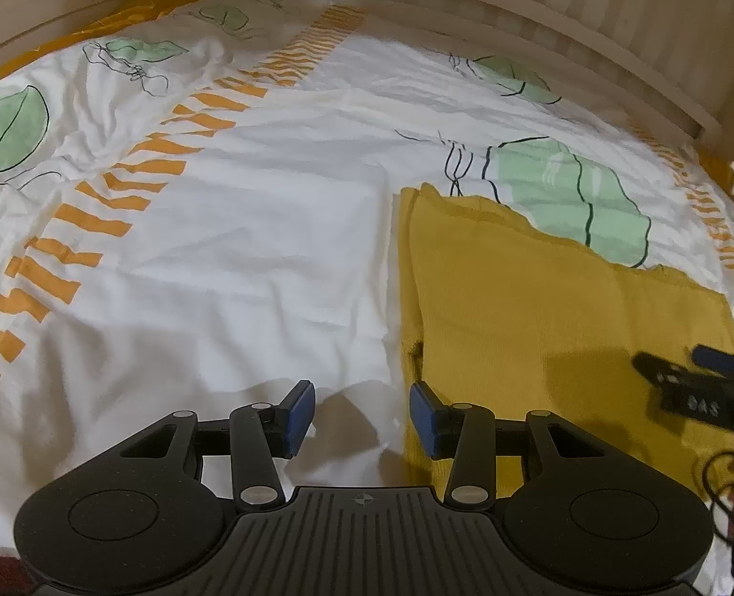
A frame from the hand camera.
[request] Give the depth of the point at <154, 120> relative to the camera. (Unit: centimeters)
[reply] 30.2 cm
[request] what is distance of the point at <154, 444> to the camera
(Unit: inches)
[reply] 3.0 in
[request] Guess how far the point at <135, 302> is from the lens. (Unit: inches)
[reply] 6.5 in
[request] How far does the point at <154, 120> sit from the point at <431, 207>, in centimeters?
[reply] 30.9 cm
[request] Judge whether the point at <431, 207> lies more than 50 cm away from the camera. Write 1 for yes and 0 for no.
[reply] 0
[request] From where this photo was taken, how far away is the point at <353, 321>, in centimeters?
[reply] 18.5 cm
